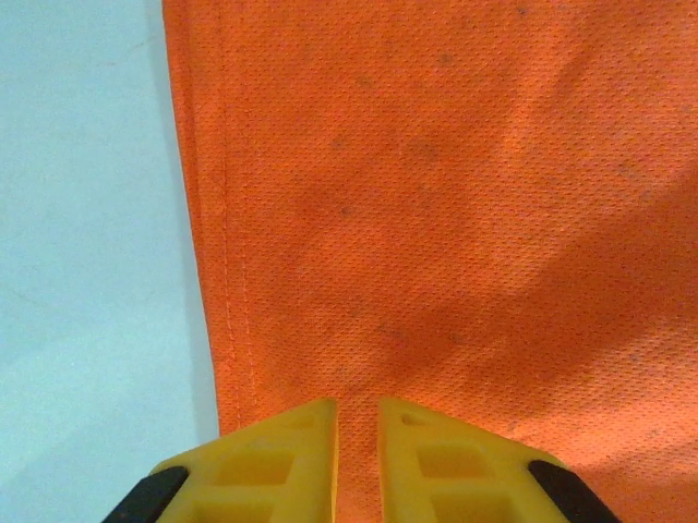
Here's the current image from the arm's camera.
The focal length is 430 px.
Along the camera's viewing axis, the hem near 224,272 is 121 millimetres out.
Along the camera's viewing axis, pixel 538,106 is 94 millimetres out.
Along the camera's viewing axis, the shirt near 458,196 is 102 millimetres out.
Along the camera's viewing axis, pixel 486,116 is 97 millimetres out.
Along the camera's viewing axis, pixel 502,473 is 61 millimetres out.
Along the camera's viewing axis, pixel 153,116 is 120 millimetres out.
